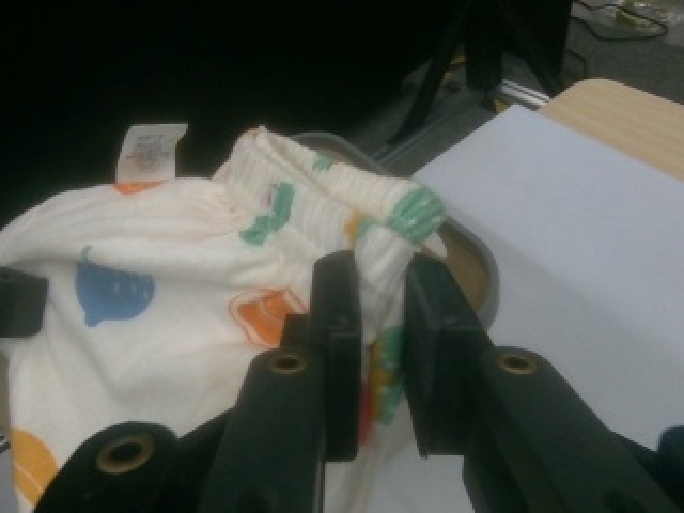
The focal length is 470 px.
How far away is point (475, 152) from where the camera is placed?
15.50 inches

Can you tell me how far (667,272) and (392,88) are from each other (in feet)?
4.185

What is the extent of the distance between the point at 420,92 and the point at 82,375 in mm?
1429

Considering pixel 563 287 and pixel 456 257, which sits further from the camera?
pixel 563 287

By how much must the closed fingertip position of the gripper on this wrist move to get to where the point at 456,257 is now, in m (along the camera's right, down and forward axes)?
(0.052, -0.006, 0.131)

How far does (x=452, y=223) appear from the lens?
0.788ft

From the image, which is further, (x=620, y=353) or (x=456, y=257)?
(x=620, y=353)

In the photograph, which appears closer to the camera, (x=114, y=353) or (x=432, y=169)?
(x=114, y=353)

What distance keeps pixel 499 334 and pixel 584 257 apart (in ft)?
0.266

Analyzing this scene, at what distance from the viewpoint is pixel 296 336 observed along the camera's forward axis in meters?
0.083

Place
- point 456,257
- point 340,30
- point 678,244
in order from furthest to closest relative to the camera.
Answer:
point 340,30, point 678,244, point 456,257

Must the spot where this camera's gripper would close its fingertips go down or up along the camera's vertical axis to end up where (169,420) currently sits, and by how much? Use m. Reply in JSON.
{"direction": "down", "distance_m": 0.034}

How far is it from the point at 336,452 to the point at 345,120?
1.381m

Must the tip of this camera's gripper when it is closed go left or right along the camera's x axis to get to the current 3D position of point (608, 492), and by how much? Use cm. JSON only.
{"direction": "right", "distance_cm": 1.9}

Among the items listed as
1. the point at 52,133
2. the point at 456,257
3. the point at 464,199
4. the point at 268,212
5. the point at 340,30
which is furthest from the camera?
the point at 340,30

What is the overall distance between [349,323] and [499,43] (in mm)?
1529

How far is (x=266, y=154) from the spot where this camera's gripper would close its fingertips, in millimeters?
56

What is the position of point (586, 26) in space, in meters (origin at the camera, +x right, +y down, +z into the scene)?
(0.850, -0.798, 1.615)

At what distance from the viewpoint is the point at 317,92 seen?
1254 millimetres

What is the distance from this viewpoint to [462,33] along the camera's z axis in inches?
53.53

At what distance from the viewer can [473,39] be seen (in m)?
1.376

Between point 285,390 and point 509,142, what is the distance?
37.9 centimetres

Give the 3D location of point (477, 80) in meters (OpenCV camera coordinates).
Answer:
(0.430, -0.560, 1.476)

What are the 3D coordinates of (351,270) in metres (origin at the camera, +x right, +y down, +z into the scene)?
(0.002, 0.003, 0.091)

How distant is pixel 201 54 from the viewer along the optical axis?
3.190 ft

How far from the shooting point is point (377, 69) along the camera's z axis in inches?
53.49

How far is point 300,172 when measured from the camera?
0.437ft
